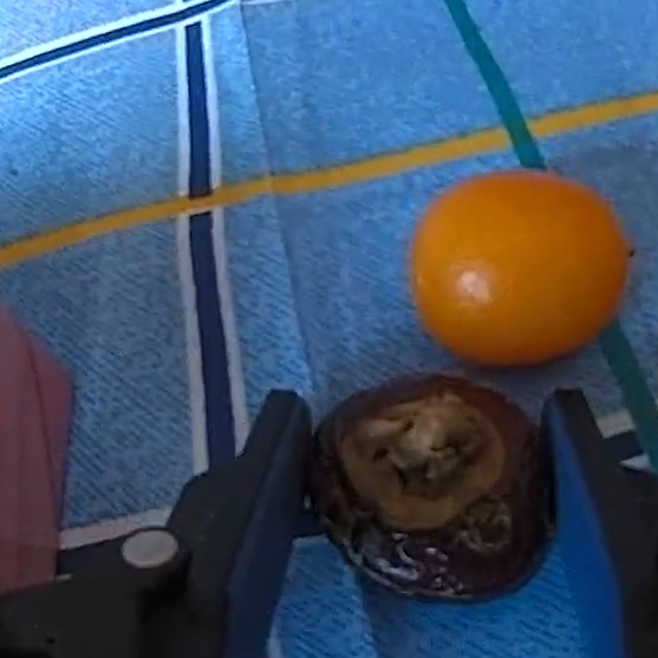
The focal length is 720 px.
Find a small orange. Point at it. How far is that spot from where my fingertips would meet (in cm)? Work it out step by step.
Where the fingertips would meet: at (422, 417), depth ≈ 13.1 cm
Small orange: at (519, 260), depth ≈ 11.9 cm
Forward = object depth − fingertip depth = 11.9 − 13.1 = -1.2 cm
Right of the fingertips ≈ 1.6 cm
Down from the fingertips ≈ -3.0 cm
Distance = √(forward² + right² + down²) = √((-1.2)² + 1.6² + (-3.0)²) = 3.6 cm
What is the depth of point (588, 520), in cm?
8.7
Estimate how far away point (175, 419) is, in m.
0.130
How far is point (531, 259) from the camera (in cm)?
11.9
